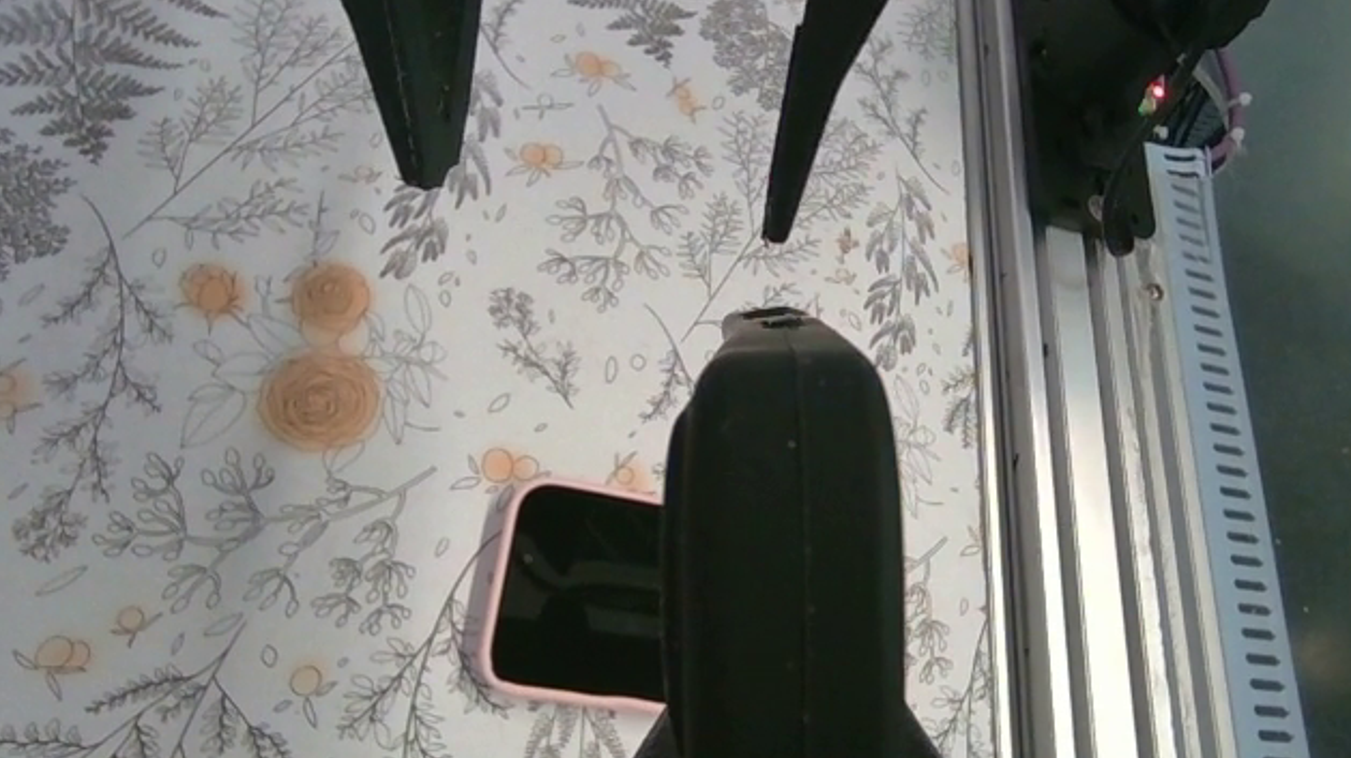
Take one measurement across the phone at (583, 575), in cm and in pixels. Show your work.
True span ≈ 7.3 cm
Edges: (568, 700), (594, 487)
Span in the image = √((594 - 568)² + (700 - 487)²) = 215 px
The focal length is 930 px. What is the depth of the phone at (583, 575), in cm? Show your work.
Distance = focal length × true span / span in the image = 930 × 7.3 / 215 = 31.6 cm
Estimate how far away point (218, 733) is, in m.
0.280
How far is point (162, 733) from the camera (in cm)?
27.6
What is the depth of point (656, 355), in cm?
37.6
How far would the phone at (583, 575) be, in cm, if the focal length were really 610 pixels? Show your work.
Distance = focal length × true span / span in the image = 610 × 7.3 / 215 = 20.7 cm
